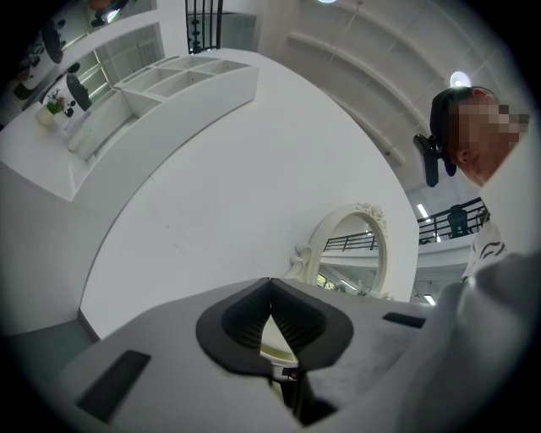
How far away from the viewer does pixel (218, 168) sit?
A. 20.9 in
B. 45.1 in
A.
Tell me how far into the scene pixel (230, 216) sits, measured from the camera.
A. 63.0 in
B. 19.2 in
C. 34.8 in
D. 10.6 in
B.
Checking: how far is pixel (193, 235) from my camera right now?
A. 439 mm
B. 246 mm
A.
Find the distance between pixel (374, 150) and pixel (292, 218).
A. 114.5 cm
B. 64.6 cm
A.
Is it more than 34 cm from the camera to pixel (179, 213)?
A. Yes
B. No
A.
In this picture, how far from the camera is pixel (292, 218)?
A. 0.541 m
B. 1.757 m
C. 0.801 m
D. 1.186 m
A.
